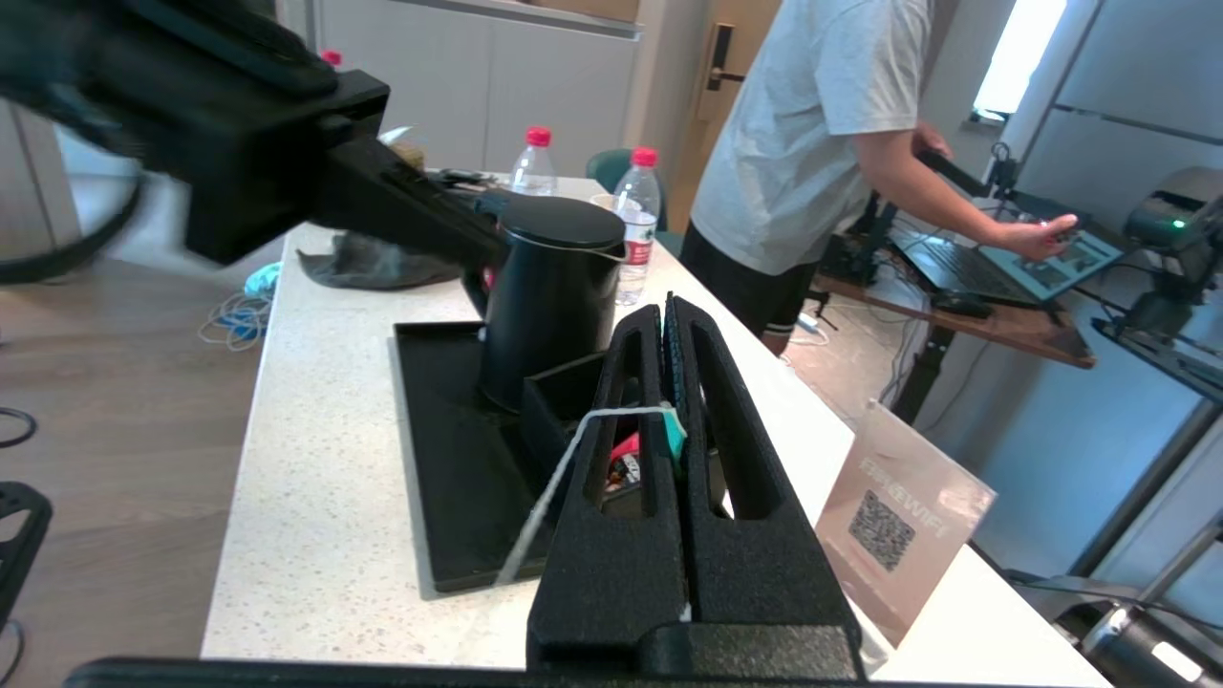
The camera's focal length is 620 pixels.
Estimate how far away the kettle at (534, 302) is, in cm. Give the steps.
True size: about 11.8 cm
Edges: (488, 301), (613, 305)
Size in pixels = sqrt((613 - 488)^2 + (305 - 301)^2) = 125 px
Distance from the camera = focal length * true size / size in pixels = 620 * 11.8 / 125 = 58.5 cm
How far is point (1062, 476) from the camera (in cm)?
144.0
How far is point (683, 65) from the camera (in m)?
2.44
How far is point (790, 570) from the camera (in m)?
0.07
